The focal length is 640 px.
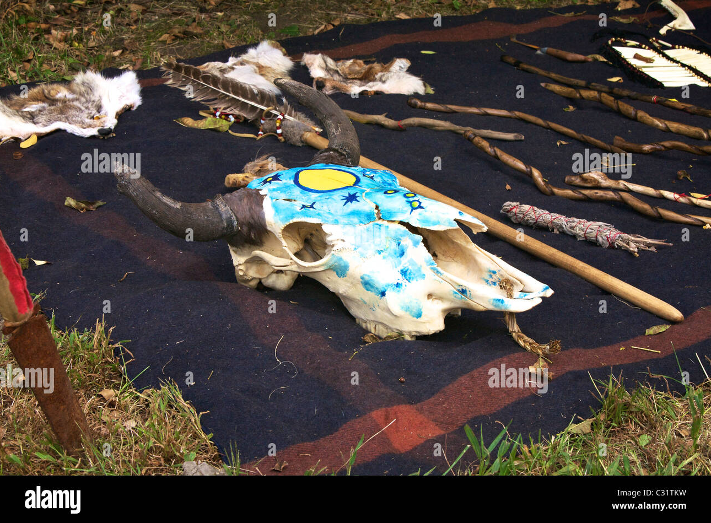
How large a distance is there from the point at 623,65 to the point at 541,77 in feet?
2.76

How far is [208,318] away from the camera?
3.03m

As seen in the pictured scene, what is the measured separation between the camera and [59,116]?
16.8 feet

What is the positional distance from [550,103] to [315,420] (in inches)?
165

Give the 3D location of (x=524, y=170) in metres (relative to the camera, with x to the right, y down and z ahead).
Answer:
(1.24, -0.67, 4.68)

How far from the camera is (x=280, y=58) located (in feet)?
20.1

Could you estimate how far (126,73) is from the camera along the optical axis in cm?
560

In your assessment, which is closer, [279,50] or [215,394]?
[215,394]

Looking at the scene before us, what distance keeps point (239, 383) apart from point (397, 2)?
6.23 meters

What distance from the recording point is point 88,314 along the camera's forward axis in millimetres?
3147

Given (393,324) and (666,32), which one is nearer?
(393,324)

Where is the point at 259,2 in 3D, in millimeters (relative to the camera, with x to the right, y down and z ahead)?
(-1103, -2970, 7335)

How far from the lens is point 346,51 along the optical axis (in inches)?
254

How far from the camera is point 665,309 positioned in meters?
3.21

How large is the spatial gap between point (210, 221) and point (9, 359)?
3.60 feet

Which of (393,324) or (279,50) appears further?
(279,50)

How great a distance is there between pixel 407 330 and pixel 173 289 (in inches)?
47.2

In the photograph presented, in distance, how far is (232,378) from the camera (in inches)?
107

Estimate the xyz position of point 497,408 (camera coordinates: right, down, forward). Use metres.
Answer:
(0.58, 0.60, 2.60)

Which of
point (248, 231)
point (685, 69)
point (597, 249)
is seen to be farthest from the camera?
point (685, 69)

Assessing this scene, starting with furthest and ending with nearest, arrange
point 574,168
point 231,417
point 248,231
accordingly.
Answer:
point 574,168, point 248,231, point 231,417

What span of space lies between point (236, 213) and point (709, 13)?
6.52 m

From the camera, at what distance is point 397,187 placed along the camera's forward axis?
10.4 ft
